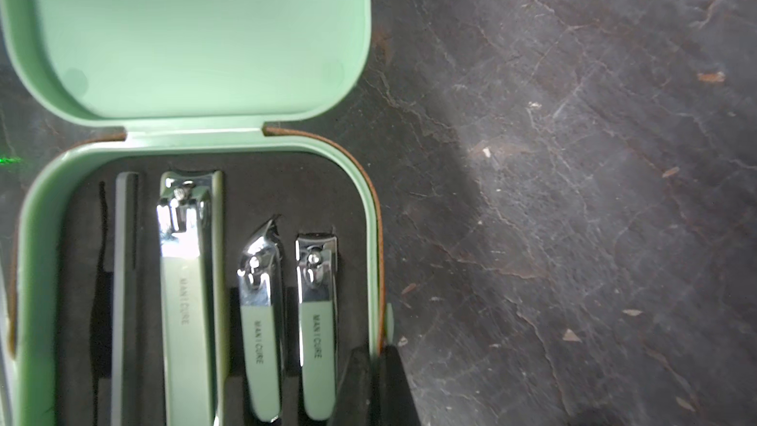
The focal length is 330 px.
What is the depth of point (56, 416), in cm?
9.9
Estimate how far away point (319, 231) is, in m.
0.099
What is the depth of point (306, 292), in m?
0.097
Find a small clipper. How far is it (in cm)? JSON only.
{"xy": [317, 247], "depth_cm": 9.7}
